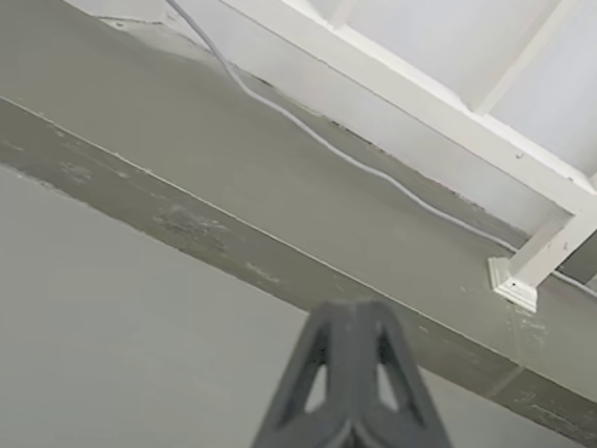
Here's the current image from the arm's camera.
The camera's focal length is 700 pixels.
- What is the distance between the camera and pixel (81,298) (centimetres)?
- I'd say 65.9 cm.
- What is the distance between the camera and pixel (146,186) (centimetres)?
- I'd say 73.3 cm.
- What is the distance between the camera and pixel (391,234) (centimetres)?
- I'd say 88.3 cm.
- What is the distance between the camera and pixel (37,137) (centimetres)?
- I'd say 71.4 cm.
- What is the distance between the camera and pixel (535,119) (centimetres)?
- I'd say 105.1 cm.
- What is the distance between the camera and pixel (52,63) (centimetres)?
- I'd say 78.1 cm.
